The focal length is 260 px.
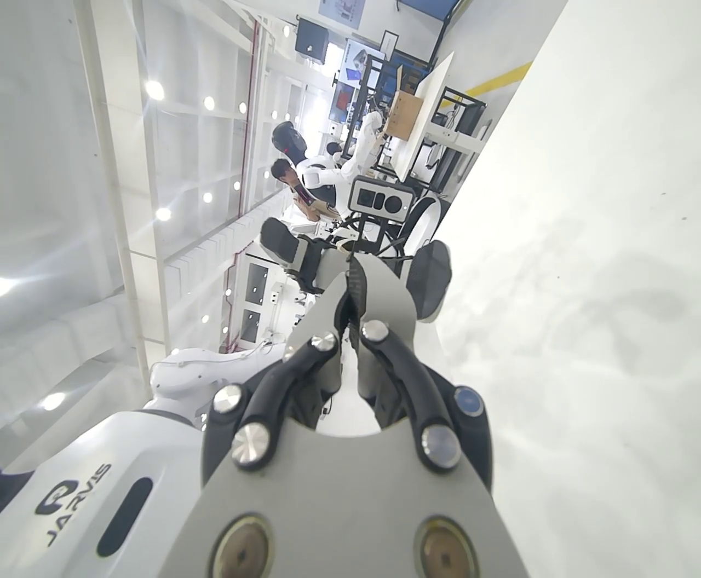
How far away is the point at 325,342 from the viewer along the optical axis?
8.4 cm

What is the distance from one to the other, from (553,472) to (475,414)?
0.226m

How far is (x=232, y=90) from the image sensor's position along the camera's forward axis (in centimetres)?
445.0

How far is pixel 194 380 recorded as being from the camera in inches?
19.52

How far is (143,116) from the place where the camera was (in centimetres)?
279.2

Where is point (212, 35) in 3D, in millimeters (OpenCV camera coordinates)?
(-2207, -3700, 3745)

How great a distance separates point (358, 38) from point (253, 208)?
387.8 centimetres

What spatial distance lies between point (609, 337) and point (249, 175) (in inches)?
241.22

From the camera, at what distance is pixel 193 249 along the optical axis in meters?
4.529

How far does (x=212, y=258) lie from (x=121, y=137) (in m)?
2.367

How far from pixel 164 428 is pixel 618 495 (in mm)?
534

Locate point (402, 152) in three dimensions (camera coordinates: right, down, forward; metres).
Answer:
(0.329, -0.840, 1.691)

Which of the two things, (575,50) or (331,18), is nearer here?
(575,50)

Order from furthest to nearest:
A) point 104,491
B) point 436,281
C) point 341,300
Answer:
point 104,491
point 436,281
point 341,300

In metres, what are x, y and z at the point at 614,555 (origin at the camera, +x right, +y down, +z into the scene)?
(0.165, 0.179, 0.153)

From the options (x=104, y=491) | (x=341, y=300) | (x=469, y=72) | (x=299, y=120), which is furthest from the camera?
(x=299, y=120)

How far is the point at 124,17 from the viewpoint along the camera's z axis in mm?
2371

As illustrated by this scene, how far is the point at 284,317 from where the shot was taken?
18.767 feet

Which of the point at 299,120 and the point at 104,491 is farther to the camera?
the point at 299,120

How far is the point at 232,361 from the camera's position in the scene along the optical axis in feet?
1.893

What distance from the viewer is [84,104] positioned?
2659 millimetres

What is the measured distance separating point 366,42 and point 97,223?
16.555ft

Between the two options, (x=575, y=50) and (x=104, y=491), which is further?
(x=575, y=50)
